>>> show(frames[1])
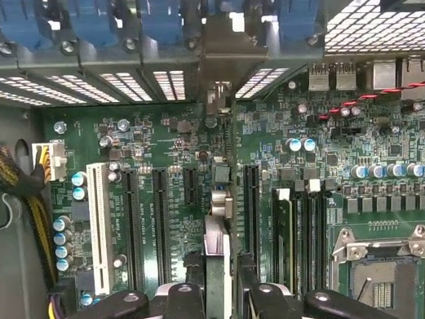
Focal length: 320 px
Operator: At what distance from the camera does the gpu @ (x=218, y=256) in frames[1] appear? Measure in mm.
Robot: 138
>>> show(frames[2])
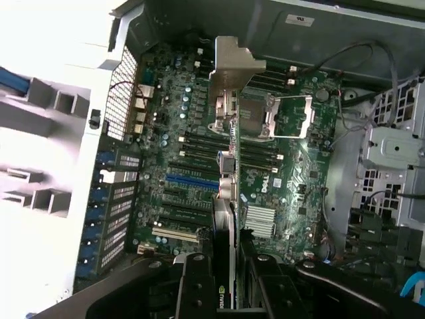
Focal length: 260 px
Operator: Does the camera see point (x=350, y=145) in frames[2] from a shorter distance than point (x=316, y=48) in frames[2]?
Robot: No
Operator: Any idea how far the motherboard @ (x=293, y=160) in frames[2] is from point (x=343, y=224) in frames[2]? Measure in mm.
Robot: 133
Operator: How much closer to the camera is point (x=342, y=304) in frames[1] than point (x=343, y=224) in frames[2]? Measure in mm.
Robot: 318
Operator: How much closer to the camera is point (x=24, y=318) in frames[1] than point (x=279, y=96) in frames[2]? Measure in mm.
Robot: 219
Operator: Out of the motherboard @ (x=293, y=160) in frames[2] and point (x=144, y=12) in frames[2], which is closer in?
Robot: point (x=144, y=12) in frames[2]
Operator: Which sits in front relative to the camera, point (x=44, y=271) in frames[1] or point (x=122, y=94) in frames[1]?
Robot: point (x=122, y=94) in frames[1]
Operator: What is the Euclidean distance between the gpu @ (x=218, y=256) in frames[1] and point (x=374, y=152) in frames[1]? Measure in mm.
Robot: 150
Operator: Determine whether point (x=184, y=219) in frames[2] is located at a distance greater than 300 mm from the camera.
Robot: Yes
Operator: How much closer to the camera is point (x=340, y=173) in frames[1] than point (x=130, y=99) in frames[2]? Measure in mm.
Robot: 136
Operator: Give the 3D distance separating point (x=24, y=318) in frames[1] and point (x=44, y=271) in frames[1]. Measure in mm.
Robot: 32
